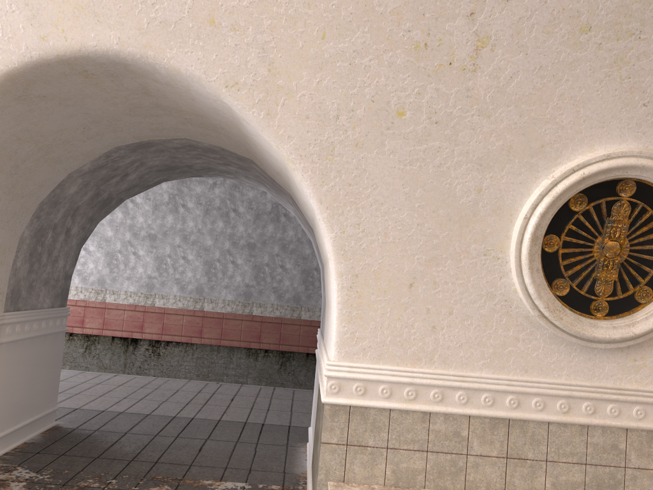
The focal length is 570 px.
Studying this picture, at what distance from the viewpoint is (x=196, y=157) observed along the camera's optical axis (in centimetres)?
563

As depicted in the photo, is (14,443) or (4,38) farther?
(14,443)

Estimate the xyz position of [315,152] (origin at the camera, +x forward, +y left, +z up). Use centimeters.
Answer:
(331, 6, 54)

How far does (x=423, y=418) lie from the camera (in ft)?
11.5

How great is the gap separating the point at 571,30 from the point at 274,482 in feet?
13.2

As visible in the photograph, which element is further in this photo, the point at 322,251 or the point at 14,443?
the point at 14,443

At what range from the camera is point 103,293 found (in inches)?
454

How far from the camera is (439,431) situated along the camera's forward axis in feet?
11.5

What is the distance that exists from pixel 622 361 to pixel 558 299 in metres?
0.58

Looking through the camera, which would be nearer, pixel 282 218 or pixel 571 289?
pixel 571 289

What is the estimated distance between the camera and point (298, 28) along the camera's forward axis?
2979 mm

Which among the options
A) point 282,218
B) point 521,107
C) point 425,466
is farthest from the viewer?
point 282,218

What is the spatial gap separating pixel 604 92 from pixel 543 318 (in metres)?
1.36

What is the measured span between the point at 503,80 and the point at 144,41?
196 centimetres

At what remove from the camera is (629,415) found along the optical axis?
3.56m

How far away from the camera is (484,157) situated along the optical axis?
3314mm

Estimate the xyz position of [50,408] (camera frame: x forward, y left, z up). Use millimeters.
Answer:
(5798, 2828, -1671)

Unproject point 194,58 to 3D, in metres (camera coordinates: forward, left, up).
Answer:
(3.08, 0.72, 1.02)

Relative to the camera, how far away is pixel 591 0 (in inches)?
112

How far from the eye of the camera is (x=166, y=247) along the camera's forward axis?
1147 cm

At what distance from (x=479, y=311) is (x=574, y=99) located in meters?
1.36

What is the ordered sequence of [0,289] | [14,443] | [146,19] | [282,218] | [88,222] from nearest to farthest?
1. [146,19]
2. [0,289]
3. [14,443]
4. [88,222]
5. [282,218]

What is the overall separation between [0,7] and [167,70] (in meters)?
0.88
